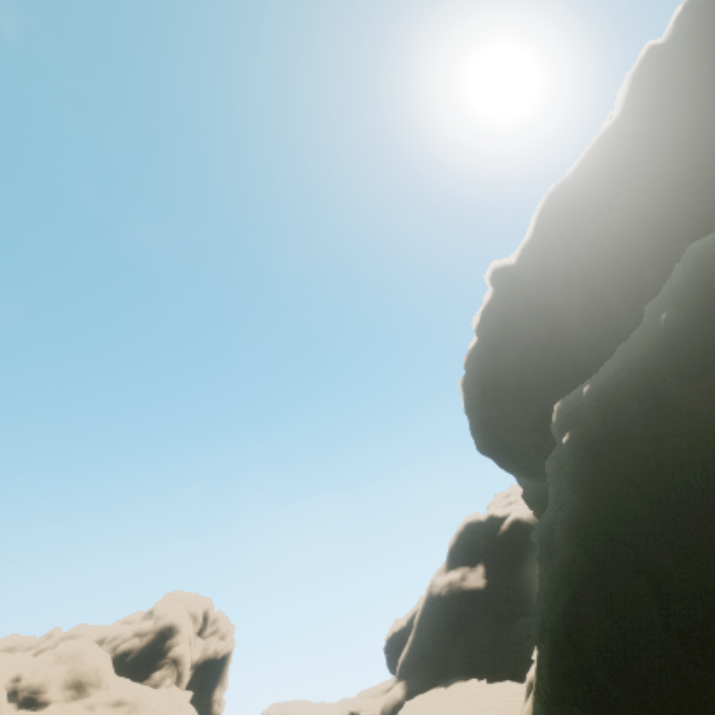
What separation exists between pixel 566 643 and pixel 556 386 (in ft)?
84.8

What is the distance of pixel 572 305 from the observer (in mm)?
37849

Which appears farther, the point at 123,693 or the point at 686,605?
the point at 123,693

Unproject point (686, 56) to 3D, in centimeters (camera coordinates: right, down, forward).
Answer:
(2013, -1828, 3246)

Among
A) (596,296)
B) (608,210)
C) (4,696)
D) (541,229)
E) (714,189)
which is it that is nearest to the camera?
(714,189)

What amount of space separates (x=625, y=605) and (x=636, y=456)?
387cm

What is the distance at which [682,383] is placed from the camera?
42.3 ft

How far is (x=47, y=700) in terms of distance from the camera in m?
80.6

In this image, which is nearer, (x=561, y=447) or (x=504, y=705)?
(x=561, y=447)

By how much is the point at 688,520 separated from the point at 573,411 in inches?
172

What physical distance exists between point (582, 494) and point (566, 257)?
2551cm

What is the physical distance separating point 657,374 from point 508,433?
3117 centimetres

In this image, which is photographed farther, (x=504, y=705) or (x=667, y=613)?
(x=504, y=705)

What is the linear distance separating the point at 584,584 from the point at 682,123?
2715 centimetres

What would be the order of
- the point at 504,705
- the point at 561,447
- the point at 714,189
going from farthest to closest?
the point at 504,705
the point at 714,189
the point at 561,447

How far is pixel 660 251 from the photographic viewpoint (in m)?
28.7

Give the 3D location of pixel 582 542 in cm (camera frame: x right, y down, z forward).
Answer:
(622, 512, 1438)

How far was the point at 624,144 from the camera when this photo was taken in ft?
111

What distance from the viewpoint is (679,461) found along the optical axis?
503 inches

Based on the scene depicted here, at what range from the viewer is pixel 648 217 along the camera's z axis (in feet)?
98.2

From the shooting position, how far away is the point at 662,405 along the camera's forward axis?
42.4 ft

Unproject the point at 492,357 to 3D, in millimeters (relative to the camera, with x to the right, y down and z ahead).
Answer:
(10930, 94, 43145)

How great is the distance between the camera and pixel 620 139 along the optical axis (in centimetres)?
3412
